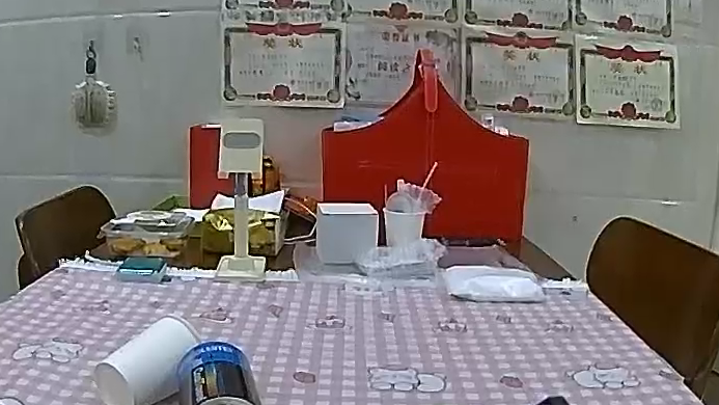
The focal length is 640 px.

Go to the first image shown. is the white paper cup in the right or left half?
Left
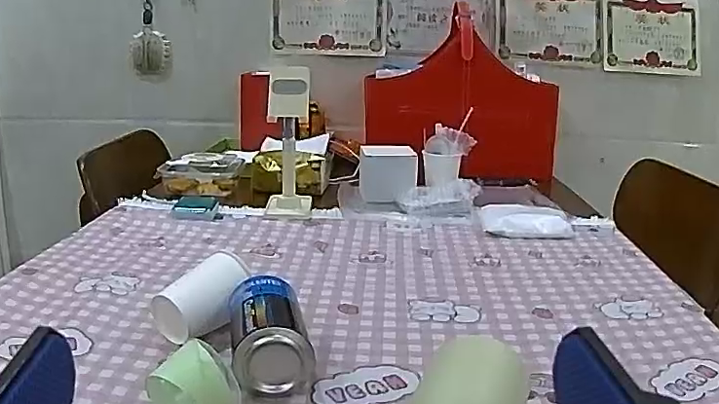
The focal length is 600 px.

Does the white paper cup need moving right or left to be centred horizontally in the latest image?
Right
